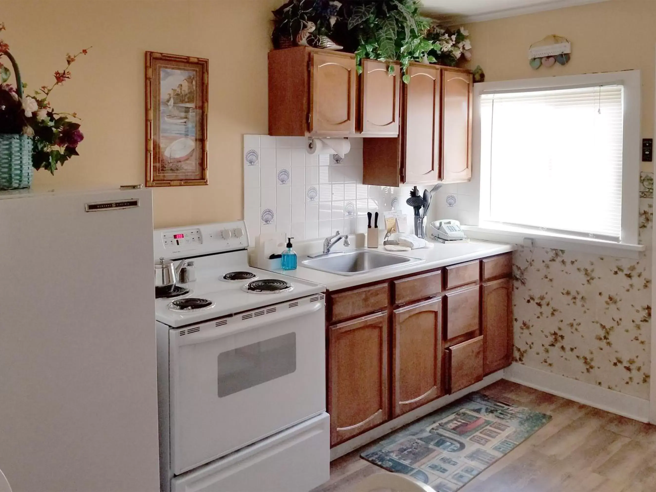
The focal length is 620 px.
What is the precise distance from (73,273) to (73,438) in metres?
0.51

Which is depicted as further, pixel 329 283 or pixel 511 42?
pixel 511 42

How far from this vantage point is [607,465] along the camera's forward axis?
3.01m

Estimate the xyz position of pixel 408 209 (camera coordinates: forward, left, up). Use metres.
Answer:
(4.15, -0.54, 0.24)

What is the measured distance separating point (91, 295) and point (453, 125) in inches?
106

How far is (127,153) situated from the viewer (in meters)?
2.72

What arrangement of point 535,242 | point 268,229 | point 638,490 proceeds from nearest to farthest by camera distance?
point 638,490 < point 268,229 < point 535,242

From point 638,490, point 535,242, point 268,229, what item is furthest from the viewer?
point 535,242

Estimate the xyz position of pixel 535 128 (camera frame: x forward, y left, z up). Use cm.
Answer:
(385, -129, 74)

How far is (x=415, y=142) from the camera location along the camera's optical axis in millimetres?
3675

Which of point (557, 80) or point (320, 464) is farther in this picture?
point (557, 80)

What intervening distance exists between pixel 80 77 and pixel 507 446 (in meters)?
2.68

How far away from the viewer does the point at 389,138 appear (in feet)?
12.0

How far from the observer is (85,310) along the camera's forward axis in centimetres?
189

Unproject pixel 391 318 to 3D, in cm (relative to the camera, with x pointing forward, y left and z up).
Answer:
(319, -33, -38)

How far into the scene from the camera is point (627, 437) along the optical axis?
3.30 metres

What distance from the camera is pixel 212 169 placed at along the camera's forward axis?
3.04 m

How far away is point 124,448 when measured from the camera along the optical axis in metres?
2.03

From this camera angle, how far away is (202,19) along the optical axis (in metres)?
2.93

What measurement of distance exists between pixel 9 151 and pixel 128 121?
920 mm

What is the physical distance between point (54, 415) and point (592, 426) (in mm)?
2833

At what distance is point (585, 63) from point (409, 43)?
41.0 inches

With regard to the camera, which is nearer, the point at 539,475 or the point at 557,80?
the point at 539,475
